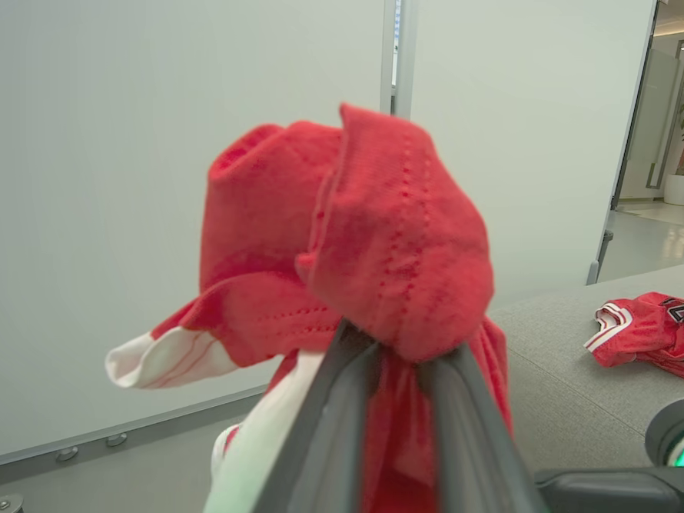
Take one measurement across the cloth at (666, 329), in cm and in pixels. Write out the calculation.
Real size: about 9.7 cm
Edges: (660, 366), (672, 297)
Size in the image = sqrt((672 - 660)^2 + (366 - 297)^2) = 70 px
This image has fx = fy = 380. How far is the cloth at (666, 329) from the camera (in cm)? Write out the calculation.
Depth = focal length * real size / size in the image = 380 * 9.7 / 70 = 52.7 cm
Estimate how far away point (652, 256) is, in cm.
263.3
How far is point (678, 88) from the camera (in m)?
3.973
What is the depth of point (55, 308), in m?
0.616
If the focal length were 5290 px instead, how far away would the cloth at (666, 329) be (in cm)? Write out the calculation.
Depth = focal length * real size / size in the image = 5290 * 9.7 / 70 = 733.0 cm
